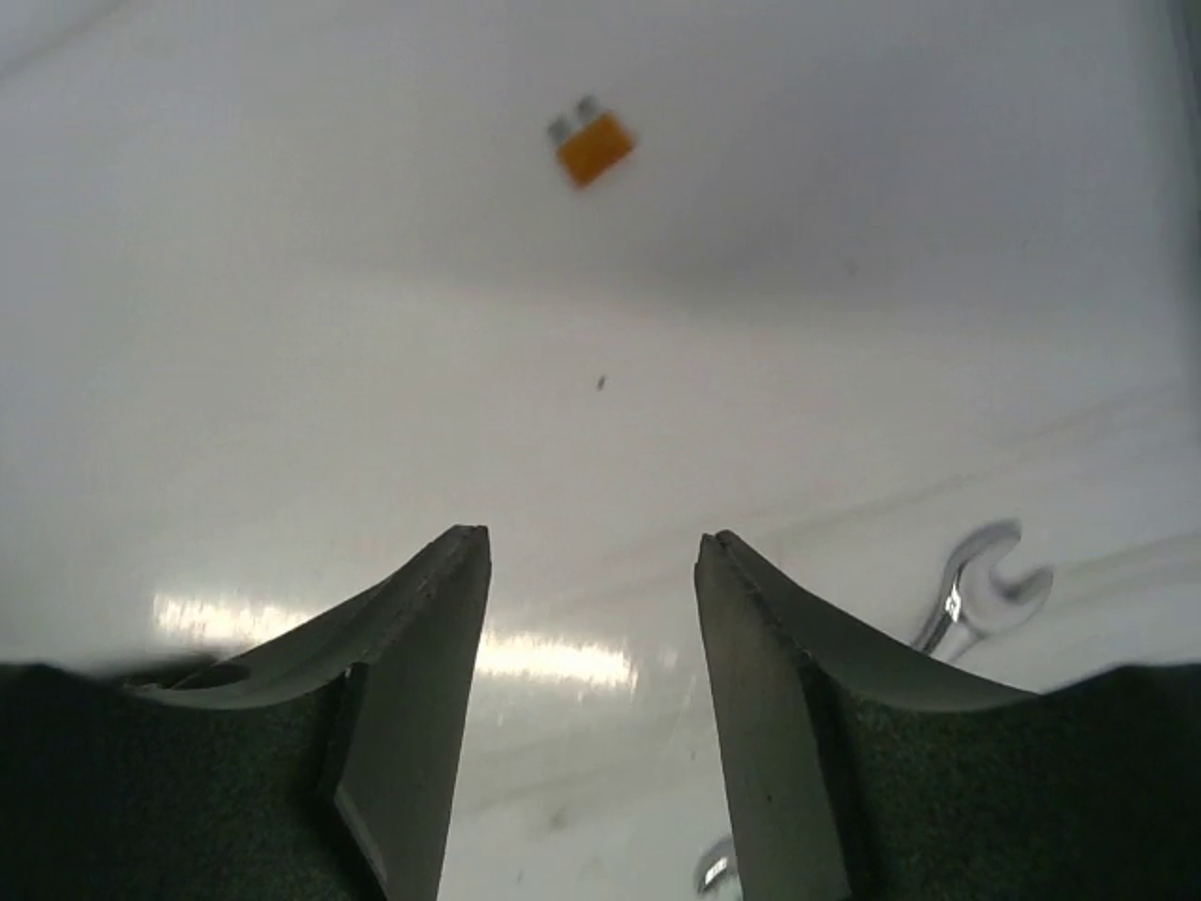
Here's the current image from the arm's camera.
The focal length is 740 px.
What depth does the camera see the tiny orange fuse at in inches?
8 inches
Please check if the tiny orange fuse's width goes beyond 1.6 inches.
no
